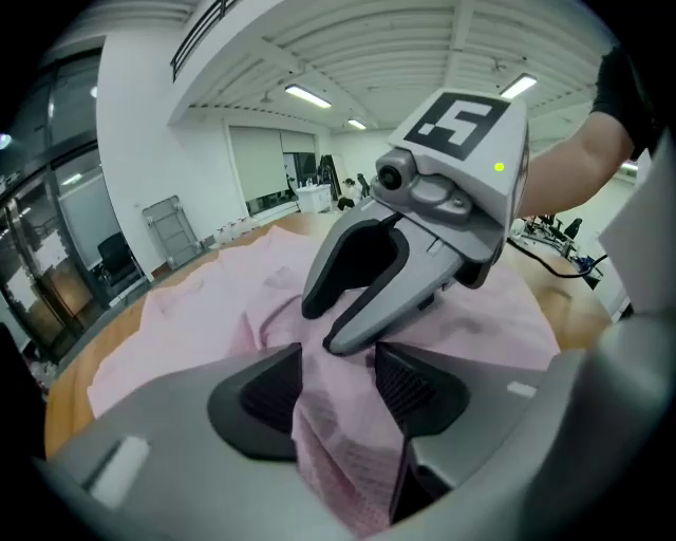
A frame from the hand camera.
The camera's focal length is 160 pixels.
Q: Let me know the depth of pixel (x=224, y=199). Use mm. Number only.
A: 2720
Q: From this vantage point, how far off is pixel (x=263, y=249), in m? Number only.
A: 0.331
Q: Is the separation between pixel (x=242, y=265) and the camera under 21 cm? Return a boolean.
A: False
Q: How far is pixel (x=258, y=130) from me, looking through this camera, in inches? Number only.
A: 116.6
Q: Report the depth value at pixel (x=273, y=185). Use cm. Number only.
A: 391.8
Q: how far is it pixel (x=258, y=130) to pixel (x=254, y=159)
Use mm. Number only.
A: 777
